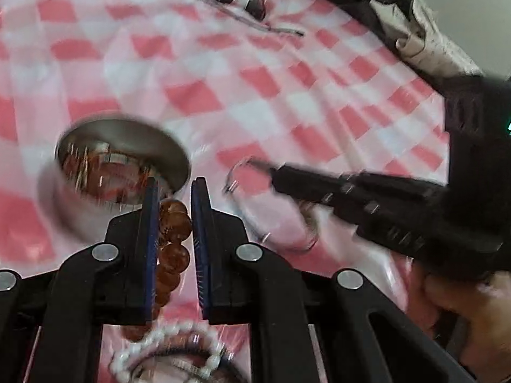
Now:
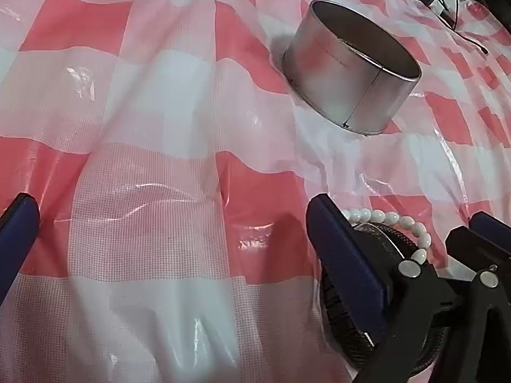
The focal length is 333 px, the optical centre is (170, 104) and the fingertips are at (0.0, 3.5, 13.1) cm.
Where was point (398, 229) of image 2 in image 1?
[177, 343]
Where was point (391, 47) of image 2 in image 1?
[156, 140]
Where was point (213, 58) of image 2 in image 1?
out of view
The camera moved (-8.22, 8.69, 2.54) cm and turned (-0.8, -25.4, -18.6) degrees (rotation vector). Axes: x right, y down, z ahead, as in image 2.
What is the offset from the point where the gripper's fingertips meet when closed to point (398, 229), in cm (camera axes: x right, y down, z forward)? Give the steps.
Same point in image 1: (177, 343)
Lens distortion: too large to triangulate
Depth by eye ~ 13.6 cm
Right of the camera ~ 12.0 cm
Down from the camera ~ 6.6 cm
Offset = (right, down, depth) - fingertips = (12.0, 6.6, 13.6) - (0.0, 3.5, 13.1) = (12.0, 3.1, 0.5) cm
Would closing now pinch that exact spot? no
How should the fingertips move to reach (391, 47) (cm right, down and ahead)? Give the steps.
Same point in image 1: (156, 140)
Lens distortion: too large to triangulate
Depth by eye ~ 22.6 cm
Right of the camera ~ 18.1 cm
Down from the camera ~ -4.7 cm
Offset = (right, down, depth) - fingertips = (18.1, -4.7, 22.6) - (0.0, 3.5, 13.1) = (18.1, -8.2, 9.5) cm
Would closing now pinch that exact spot? no
